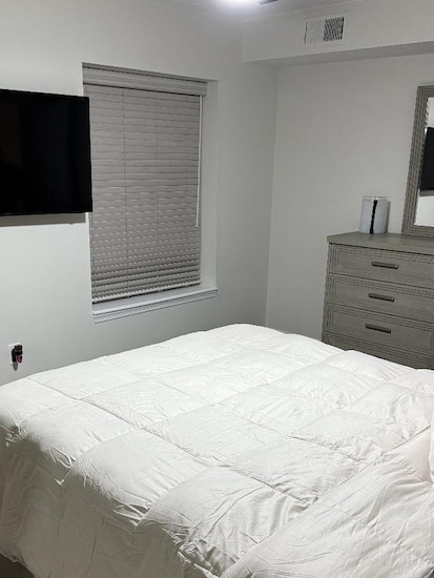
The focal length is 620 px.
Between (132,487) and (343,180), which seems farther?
(343,180)

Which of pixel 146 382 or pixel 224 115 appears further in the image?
pixel 224 115

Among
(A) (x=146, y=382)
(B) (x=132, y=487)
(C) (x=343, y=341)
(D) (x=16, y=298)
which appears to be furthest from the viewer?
(C) (x=343, y=341)

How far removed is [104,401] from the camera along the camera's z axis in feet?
6.88

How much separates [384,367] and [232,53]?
116 inches

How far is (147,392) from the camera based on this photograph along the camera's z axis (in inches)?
86.5

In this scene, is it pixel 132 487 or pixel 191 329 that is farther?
pixel 191 329

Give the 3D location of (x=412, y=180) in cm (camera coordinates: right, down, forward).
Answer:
(136, -75, 445)

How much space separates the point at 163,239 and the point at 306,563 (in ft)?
11.5

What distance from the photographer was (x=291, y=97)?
5.03 meters

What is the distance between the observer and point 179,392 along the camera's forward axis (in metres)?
2.24

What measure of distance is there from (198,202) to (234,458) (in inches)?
128

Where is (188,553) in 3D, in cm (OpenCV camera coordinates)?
(-7, 61, 140)

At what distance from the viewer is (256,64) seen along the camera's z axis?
483cm

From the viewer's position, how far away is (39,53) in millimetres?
3495

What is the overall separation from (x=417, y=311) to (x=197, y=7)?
2.46 m

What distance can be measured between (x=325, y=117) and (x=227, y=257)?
129 centimetres

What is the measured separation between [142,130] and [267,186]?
130 centimetres

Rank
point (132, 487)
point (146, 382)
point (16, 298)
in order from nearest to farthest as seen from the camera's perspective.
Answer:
point (132, 487), point (146, 382), point (16, 298)

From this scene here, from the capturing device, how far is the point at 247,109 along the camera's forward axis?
15.9 feet

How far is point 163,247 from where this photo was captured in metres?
4.60

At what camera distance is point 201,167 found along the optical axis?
476cm

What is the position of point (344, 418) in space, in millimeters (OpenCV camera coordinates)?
(413, 423, 2016)
